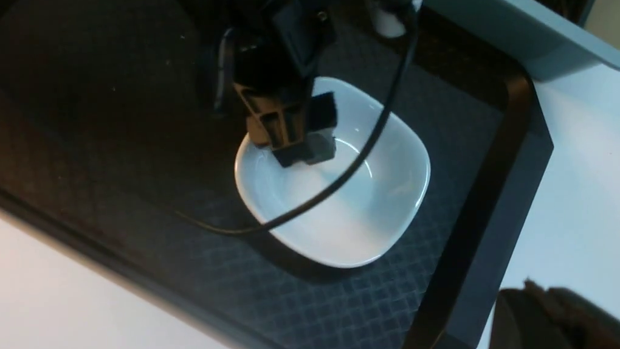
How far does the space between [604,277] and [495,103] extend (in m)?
0.166

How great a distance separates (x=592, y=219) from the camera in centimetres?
45.2

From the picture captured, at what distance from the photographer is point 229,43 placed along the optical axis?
27.9cm

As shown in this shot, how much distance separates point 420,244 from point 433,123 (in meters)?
0.103

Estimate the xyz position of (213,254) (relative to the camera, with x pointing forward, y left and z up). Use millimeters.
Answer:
(377, 66, -54)

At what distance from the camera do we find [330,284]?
15.17 inches

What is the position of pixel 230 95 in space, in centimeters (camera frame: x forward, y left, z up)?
(30.6, 4.4, 4.3)

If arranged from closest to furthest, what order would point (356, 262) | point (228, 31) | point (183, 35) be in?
point (228, 31)
point (356, 262)
point (183, 35)

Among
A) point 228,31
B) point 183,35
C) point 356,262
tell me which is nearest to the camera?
point 228,31

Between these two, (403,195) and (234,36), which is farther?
(403,195)

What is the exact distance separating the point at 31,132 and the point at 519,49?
375 millimetres

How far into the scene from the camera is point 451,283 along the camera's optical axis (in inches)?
15.03

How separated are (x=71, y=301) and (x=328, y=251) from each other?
16.7cm

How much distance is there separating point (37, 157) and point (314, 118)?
19.0cm

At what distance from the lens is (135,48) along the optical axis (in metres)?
0.416

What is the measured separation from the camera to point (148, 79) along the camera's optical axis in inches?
16.15

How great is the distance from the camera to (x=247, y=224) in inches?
15.28

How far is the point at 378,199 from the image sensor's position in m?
0.405

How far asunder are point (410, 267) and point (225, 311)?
136mm

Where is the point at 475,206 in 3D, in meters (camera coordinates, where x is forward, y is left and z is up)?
(0.414, -0.125, -0.024)

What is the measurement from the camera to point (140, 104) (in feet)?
1.322

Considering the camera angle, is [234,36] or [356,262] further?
[356,262]
